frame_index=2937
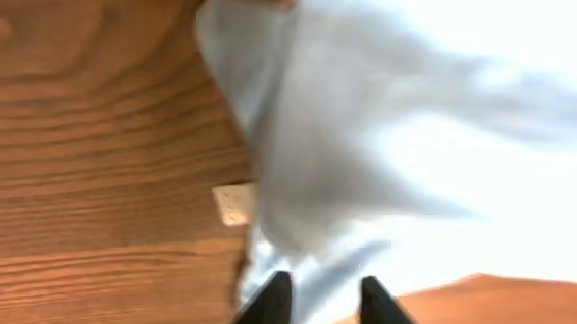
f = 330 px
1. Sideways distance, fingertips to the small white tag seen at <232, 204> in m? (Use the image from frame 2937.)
0.050 left
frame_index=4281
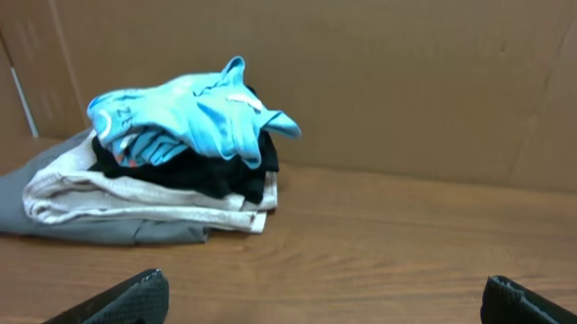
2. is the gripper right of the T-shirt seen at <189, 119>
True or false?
true
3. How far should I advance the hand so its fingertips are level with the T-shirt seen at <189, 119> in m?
0.294
